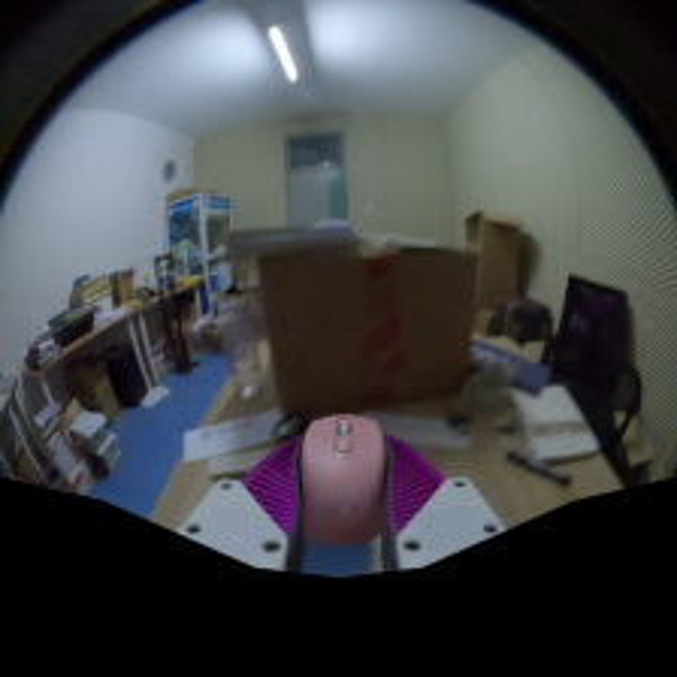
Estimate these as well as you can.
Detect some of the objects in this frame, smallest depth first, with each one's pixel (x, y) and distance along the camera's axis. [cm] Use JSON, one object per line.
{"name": "white paper sheet", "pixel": [412, 430], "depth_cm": 45.7}
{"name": "brown cardboard box", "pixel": [346, 330], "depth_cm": 45.8}
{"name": "white paper sheet", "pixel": [252, 430], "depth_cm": 47.6}
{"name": "clear plastic cup", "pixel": [246, 358], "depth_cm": 55.9}
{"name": "black bag", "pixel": [524, 318], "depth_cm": 149.6}
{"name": "brown cardboard box", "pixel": [122, 288], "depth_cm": 171.5}
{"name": "brown cardboard box", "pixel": [494, 240], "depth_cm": 172.8}
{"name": "brown cardboard box", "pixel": [482, 321], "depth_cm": 191.9}
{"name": "white display cabinet", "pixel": [197, 225], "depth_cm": 276.7}

